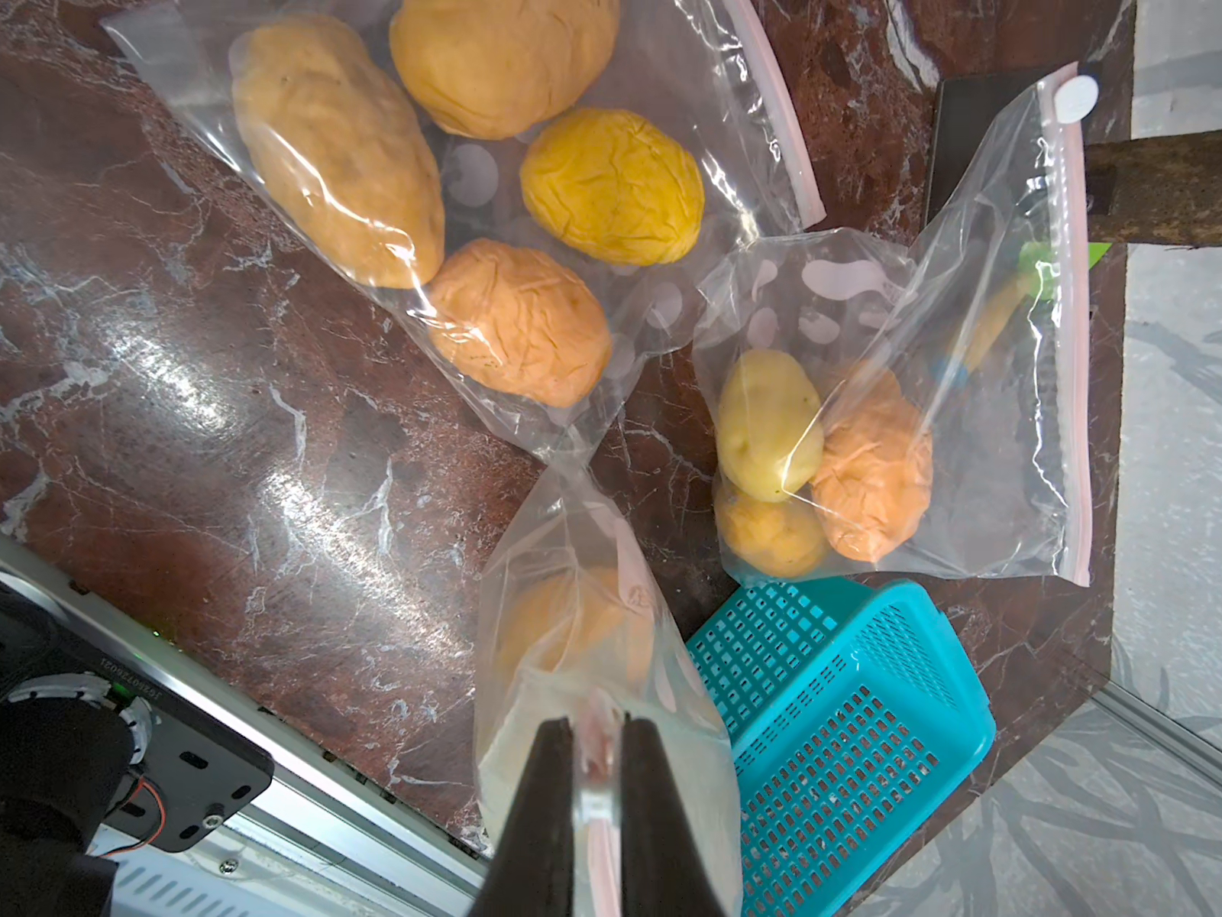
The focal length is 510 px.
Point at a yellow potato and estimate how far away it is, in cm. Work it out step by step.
Position in the image: (610, 179)
Edge pixels: (532, 144), (700, 228)
Size in pixels = sqrt((700 - 532)^2 + (228 - 144)^2) = 188 px
True size ≈ 8.3 cm
Depth = focal length * true size / size in pixels = 510 * 8.3 / 188 = 22.5 cm
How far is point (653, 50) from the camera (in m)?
0.25
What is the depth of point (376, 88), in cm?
18.3
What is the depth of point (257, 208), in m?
0.22
